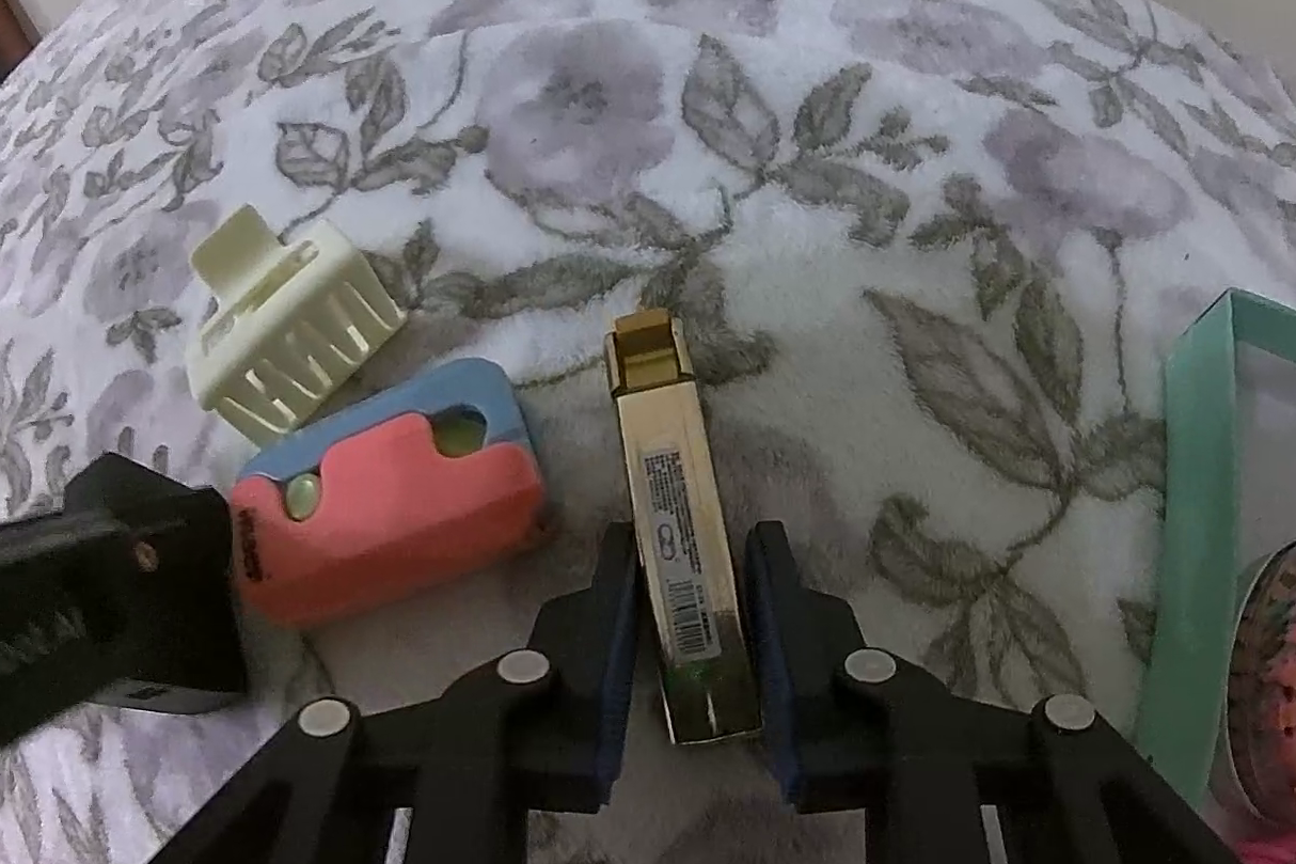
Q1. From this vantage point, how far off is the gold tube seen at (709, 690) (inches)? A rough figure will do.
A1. around 4 in

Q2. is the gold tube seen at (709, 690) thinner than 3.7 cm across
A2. yes

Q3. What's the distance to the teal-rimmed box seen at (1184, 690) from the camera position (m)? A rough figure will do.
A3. around 0.09 m

